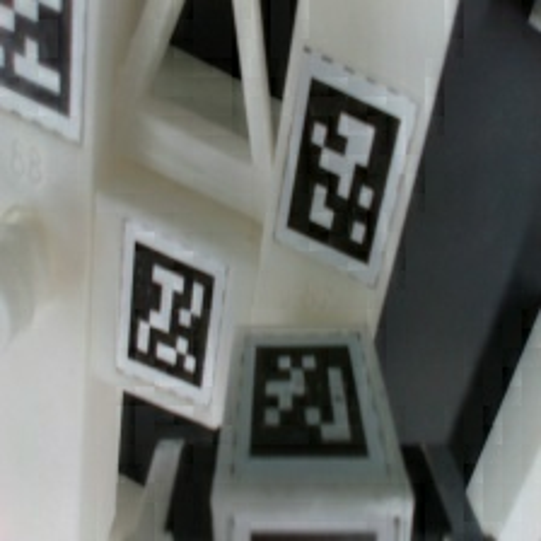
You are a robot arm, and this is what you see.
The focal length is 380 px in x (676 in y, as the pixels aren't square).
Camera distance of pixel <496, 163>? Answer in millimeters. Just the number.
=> 182
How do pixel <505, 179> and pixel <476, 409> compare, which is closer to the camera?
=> pixel <505, 179>
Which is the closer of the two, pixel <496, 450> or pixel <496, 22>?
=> pixel <496, 22>
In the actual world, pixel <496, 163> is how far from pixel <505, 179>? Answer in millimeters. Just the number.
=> 7
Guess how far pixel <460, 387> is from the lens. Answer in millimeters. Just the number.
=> 213
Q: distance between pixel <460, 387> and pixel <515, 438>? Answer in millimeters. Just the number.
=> 29
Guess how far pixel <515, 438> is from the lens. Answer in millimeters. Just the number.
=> 199
